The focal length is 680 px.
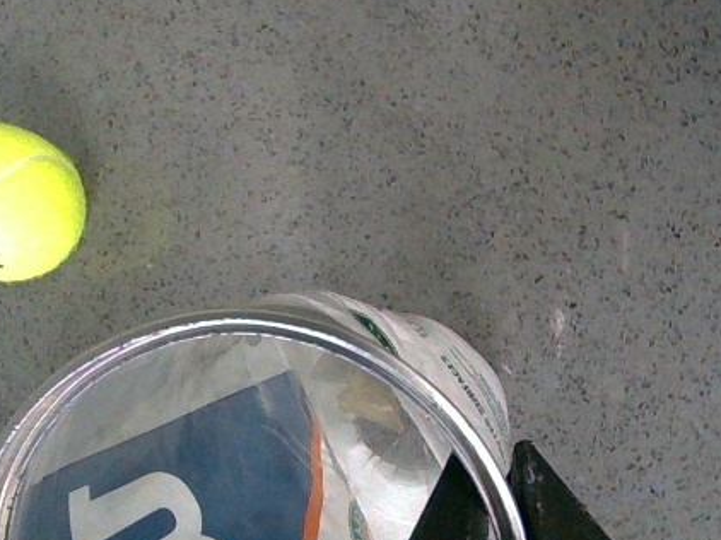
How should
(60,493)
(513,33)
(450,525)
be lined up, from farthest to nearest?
(513,33)
(60,493)
(450,525)

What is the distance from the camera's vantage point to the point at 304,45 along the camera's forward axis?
30.3cm

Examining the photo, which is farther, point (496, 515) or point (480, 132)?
point (480, 132)

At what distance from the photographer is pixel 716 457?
0.816 feet

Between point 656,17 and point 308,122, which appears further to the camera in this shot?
point 308,122

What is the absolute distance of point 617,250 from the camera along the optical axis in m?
0.261

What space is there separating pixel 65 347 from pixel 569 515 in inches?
12.50

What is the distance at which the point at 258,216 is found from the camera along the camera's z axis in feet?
1.019

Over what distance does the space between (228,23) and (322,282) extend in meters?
0.121

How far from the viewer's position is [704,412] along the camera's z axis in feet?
0.821

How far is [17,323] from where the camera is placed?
354 mm

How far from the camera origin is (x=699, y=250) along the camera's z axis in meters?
0.252

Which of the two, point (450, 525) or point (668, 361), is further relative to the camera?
point (668, 361)

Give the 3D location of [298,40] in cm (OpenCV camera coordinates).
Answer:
(-2.6, -9.8, 30.4)

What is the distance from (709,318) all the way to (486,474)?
0.209 meters

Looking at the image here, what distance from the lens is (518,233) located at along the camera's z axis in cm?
27.4

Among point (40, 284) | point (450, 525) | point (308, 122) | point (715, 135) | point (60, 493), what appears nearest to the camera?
point (450, 525)

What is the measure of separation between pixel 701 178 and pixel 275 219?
0.577 ft

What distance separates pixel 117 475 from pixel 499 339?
0.627ft

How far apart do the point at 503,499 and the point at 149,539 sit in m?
0.063

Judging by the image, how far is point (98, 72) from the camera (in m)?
0.336

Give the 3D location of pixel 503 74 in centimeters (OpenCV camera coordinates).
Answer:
(5.7, -7.8, 27.6)

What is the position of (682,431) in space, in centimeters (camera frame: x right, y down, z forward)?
(12.6, 6.3, 25.3)
